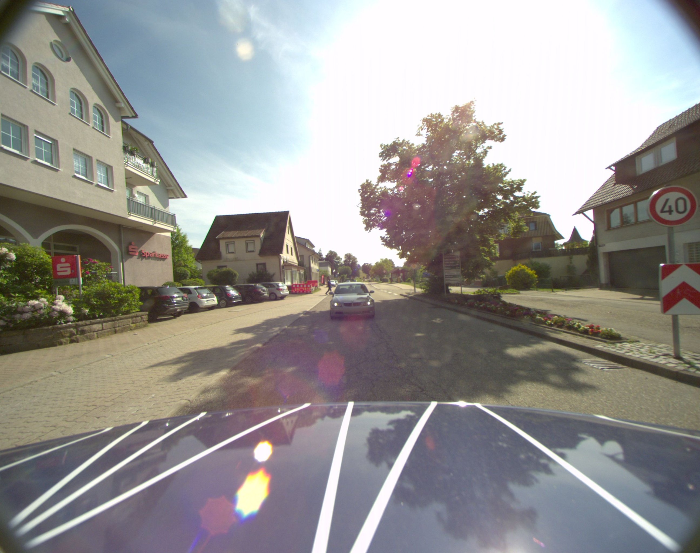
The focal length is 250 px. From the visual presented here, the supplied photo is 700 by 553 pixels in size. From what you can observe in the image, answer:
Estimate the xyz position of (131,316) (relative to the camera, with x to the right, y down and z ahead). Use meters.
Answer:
(-7.97, 1.35, 8.91)

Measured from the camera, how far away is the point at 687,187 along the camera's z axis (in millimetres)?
11630

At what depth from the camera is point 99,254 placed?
14579 millimetres

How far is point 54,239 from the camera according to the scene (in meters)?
13.4

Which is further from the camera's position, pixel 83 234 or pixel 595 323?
pixel 83 234

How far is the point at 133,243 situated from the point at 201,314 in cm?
698

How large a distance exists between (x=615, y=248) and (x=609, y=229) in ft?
4.48

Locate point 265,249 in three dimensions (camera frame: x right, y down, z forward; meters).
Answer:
(-9.81, -3.38, 28.19)

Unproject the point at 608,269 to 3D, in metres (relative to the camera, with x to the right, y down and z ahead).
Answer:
(17.44, -0.63, 16.65)

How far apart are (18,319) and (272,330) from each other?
6.15 m

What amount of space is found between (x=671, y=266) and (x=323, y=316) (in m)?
17.8

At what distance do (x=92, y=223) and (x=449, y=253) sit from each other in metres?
19.5

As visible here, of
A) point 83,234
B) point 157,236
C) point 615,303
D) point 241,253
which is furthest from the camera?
point 241,253

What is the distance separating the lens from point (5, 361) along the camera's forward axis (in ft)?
19.2

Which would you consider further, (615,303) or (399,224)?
(399,224)

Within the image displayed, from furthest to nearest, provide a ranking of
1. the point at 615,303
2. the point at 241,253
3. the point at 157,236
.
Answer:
the point at 241,253, the point at 157,236, the point at 615,303

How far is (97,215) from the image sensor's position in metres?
12.4

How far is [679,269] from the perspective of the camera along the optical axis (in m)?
12.2

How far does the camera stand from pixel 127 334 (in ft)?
27.9

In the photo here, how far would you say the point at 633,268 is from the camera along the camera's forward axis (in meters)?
15.0

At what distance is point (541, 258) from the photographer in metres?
34.0

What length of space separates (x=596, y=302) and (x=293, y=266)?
25836 mm

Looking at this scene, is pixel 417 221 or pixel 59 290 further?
pixel 417 221
